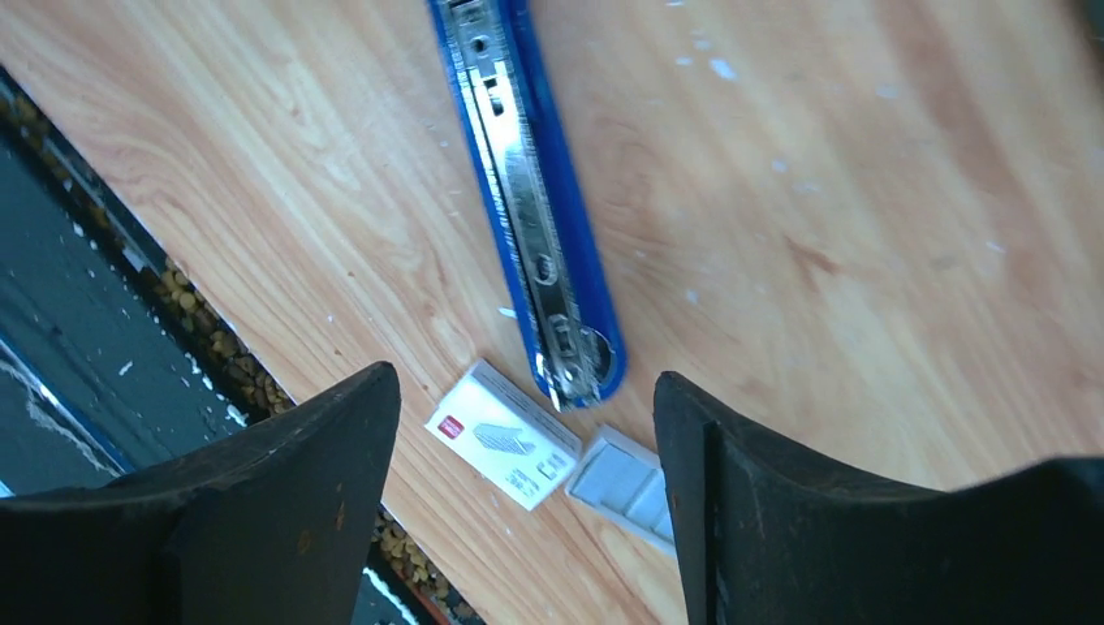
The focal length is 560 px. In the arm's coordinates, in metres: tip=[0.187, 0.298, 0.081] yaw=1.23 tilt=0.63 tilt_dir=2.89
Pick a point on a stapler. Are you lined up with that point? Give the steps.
Stapler: at (527, 222)
Spot straight below the gripper: (538, 331)
Gap right in the image ≈ -0.003 m
Gap up in the image ≈ 0.037 m
Image right, in the arm's axes = (cos(yaw), sin(yaw)) = (cos(1.23), sin(1.23)) = (0.334, 0.942)
Image up, in the arm's axes = (-sin(yaw), cos(yaw)) = (-0.942, 0.334)
Move = gap right · image right + gap up · image up = -0.003 · (0.334, 0.942) + 0.037 · (-0.942, 0.334) = (-0.036, 0.010) m
Target = tip + move = (0.187, 0.298) + (-0.036, 0.010) = (0.151, 0.308) m
Distance to move = √((-0.036)² + 0.010²) = 0.037 m
Lined up (within 0.02 m)? 0.037 ≥ 0.02, so no
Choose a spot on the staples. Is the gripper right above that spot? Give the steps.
Staples: at (625, 485)
Spot straight below the gripper: (538, 331)
Gap right in the image ≈ 0.033 m
Gap up in the image ≈ -0.068 m
Image right, in the arm's axes = (cos(yaw), sin(yaw)) = (cos(1.23), sin(1.23)) = (0.334, 0.942)
Image up, in the arm's axes = (-sin(yaw), cos(yaw)) = (-0.942, 0.334)
Move = gap right · image right + gap up · image up = 0.033 · (0.334, 0.942) + (-0.068) · (-0.942, 0.334) = (0.075, 0.008) m
Target = tip + move = (0.187, 0.298) + (0.075, 0.008) = (0.262, 0.306) m
Distance to move = √(0.075² + 0.008²) = 0.075 m
Lined up (within 0.02 m)? 0.075 ≥ 0.02, so no
